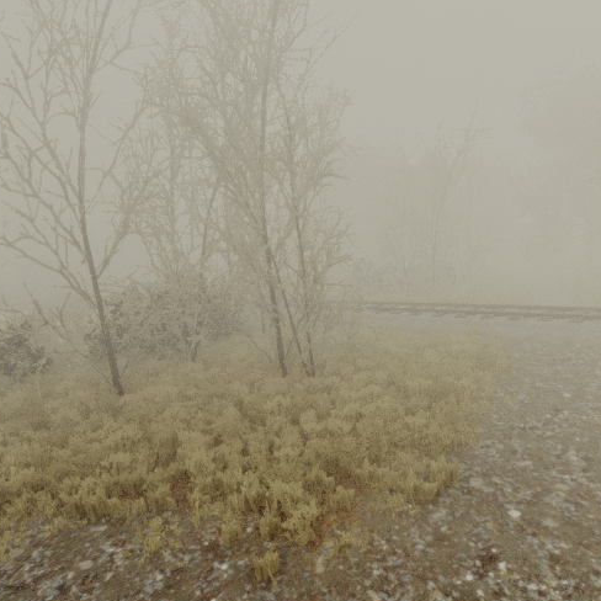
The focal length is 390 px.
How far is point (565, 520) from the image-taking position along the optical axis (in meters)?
5.15

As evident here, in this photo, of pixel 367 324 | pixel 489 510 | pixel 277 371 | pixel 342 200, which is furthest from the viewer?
pixel 342 200

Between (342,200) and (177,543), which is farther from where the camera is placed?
(342,200)

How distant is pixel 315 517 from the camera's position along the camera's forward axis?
19.4 feet

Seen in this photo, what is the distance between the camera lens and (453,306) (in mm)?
17921

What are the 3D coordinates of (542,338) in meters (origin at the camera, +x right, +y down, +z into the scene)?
(8.20, 1.29, 12.58)

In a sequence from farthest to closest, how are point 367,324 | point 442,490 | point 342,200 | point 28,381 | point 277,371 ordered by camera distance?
point 342,200
point 367,324
point 28,381
point 277,371
point 442,490

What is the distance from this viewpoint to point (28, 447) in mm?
9039

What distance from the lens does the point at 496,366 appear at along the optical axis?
10.9m

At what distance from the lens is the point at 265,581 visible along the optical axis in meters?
4.91

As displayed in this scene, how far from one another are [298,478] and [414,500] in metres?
1.88

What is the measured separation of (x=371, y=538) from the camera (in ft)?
17.6

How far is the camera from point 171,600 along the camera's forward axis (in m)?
4.86

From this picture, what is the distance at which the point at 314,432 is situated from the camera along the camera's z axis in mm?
8093

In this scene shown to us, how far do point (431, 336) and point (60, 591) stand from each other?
11.6 metres

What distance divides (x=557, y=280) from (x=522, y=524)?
29.3 metres

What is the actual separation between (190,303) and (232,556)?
12.8 meters

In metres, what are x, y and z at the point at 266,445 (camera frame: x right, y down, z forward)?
(-0.62, 2.81, 7.69)

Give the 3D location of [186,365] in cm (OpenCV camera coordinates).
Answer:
(-383, 224, 1392)

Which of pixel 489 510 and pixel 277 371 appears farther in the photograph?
pixel 277 371

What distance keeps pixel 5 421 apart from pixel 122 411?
8.66 ft

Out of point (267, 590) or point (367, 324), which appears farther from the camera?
point (367, 324)
